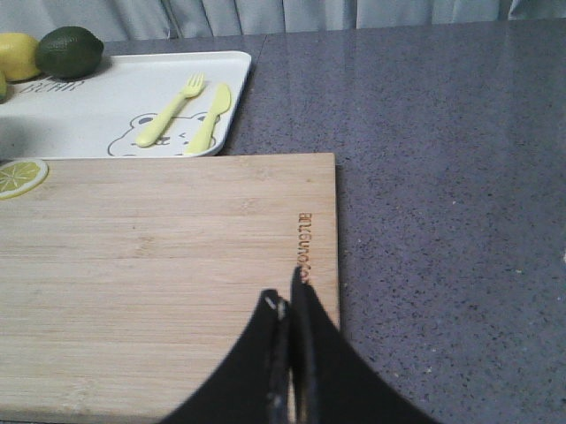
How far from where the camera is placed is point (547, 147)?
1.321 feet

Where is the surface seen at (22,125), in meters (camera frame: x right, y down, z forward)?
(-0.302, -0.089, 0.515)

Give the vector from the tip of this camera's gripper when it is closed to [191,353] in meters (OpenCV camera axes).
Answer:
(-0.054, 0.056, 0.137)

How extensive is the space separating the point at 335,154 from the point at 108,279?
9.22 inches

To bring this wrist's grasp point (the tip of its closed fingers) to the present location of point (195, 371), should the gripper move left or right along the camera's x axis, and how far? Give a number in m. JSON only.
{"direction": "left", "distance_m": 0.050}

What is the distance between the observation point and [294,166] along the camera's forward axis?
0.386m

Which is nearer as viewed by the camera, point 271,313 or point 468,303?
point 271,313

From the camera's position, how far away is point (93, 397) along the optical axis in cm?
23.9

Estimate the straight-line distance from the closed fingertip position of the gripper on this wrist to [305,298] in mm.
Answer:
16

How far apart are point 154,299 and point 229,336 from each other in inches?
2.41

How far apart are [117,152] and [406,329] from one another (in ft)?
1.093

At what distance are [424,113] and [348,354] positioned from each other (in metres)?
0.432

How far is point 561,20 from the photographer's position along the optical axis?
0.637m

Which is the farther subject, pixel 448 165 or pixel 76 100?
pixel 76 100

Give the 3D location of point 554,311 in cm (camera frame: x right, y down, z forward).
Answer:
(17.1, 6.8, 27.3)

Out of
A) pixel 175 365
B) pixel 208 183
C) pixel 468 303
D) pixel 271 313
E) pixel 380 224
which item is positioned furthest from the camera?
pixel 208 183

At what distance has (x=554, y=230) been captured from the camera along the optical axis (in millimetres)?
324

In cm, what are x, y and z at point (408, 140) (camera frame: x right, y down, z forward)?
(12.7, -6.1, 43.3)

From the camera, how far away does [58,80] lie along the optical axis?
60.7 cm

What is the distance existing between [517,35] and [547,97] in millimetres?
184

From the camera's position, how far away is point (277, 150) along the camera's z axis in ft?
1.435

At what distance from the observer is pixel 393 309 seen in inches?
11.14

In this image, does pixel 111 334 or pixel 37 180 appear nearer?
pixel 111 334

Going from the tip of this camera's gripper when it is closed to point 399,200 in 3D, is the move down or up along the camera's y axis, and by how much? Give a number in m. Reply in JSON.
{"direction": "up", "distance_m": 0.033}

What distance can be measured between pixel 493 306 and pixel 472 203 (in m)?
0.101

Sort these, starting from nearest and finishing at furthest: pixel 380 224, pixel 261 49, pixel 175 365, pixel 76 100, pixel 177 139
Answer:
pixel 175 365, pixel 380 224, pixel 177 139, pixel 76 100, pixel 261 49

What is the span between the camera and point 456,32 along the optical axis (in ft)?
2.084
